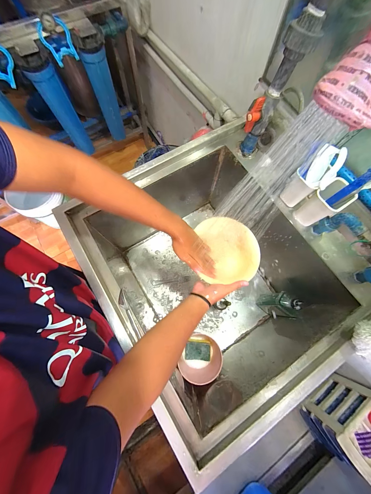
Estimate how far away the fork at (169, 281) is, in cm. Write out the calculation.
Edge pixels: (152, 283), (191, 278)
Physical size ≈ 18.0 cm
Size in the image = √((191 − 152)² + (283 − 278)²) = 39 px
Focal length ≈ 190 px
Distance from the camera = focal length × physical size ÷ size in the image = 190 × 18.0 ÷ 39 = 87.7 cm
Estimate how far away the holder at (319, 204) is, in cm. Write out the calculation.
Edge pixels: (294, 219), (348, 183)
Physical size ≈ 17.6 cm
Size in the image = √((348 − 294)² + (219 − 183)²) = 65 px
Distance from the camera = focal length × physical size ÷ size in the image = 190 × 17.6 ÷ 65 = 51.4 cm
